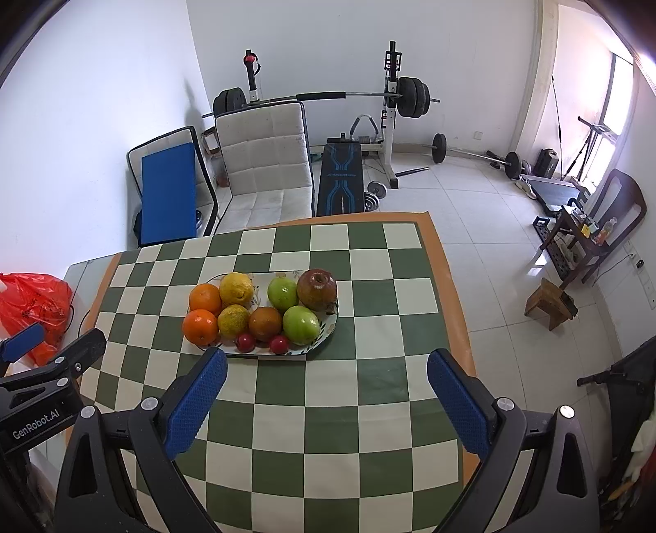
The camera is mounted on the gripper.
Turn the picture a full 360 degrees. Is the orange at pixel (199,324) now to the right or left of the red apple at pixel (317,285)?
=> left
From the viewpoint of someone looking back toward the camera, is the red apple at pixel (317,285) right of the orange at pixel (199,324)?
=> no
